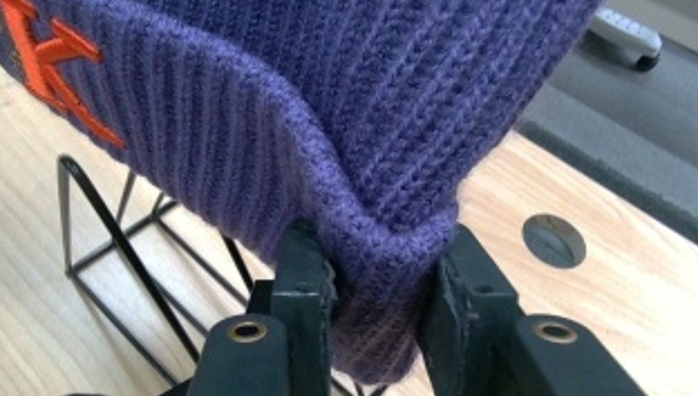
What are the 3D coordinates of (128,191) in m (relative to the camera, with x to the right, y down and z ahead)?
(-0.156, -0.005, 0.339)

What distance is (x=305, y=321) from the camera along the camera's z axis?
0.247ft

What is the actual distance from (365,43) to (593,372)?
0.063m

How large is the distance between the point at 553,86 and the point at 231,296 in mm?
1434

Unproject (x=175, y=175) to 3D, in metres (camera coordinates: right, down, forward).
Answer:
(-0.055, -0.007, 0.154)

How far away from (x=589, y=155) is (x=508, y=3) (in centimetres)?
140.0

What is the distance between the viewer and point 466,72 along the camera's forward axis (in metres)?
0.078

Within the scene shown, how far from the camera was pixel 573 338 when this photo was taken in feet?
0.222

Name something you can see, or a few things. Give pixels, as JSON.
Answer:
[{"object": "beanie", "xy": [307, 90]}, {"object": "wire stand", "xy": [117, 247]}]

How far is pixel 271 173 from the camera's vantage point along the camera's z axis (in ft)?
0.355

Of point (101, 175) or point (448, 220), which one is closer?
point (448, 220)

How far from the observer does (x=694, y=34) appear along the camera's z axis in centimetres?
111.5

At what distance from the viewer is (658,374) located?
31.4 centimetres

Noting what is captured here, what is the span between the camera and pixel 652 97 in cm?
153.4

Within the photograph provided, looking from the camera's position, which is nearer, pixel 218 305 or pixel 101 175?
pixel 218 305

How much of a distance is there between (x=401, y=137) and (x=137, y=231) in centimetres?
28.1

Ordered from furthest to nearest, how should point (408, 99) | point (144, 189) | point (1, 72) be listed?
1. point (1, 72)
2. point (144, 189)
3. point (408, 99)

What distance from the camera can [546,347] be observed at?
66mm
